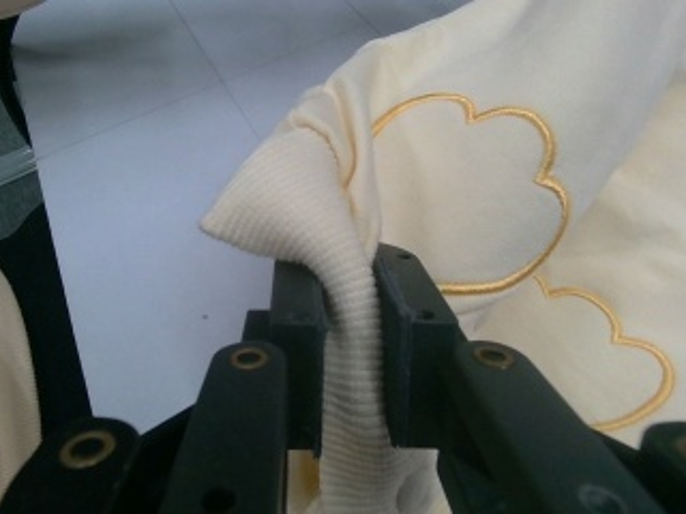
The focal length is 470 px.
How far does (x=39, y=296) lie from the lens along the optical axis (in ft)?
0.848

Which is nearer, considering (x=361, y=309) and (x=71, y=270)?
(x=361, y=309)

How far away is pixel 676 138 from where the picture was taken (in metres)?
0.206

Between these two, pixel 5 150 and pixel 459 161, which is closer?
pixel 459 161

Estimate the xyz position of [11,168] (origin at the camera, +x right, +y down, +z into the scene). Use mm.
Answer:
(-801, -216, 1050)

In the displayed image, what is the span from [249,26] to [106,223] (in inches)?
6.01

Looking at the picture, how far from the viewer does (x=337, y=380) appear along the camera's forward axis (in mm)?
89

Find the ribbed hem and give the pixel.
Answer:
[350, 311]

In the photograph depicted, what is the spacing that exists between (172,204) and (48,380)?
5.01 inches

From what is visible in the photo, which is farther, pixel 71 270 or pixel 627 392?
pixel 71 270

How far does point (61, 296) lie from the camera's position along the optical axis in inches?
10.18

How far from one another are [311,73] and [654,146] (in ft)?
0.536

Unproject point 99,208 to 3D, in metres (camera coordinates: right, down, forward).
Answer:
(-0.116, -0.023, 0.212)

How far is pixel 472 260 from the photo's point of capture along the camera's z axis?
158 mm

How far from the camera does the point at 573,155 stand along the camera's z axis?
0.171 m

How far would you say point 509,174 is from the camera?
168 millimetres

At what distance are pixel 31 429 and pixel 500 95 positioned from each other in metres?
0.273

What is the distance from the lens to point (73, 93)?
0.830 ft
